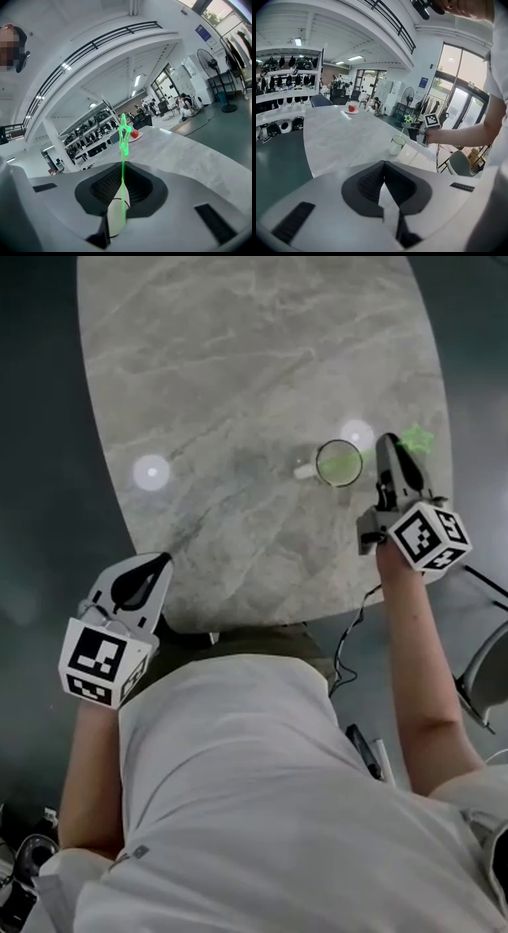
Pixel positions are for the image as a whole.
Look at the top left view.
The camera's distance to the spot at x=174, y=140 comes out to 1.1 feet.
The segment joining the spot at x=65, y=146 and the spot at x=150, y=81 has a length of 19.3 feet.
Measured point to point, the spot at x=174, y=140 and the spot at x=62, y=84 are 8.5 feet apart.
